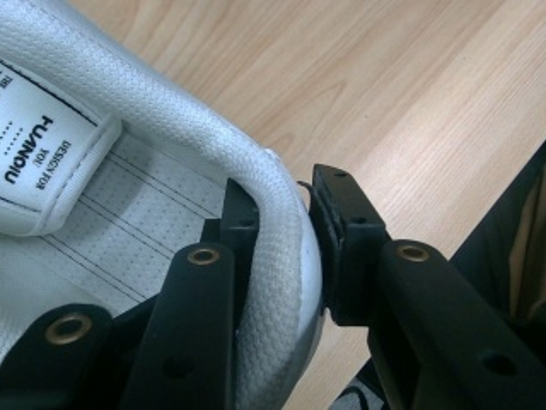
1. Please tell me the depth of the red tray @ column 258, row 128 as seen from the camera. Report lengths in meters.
No red tray visible.
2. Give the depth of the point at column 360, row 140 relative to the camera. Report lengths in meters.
0.234
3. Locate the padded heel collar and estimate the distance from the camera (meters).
column 275, row 212, 0.091 m
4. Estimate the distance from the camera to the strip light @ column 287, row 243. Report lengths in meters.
Not visible.
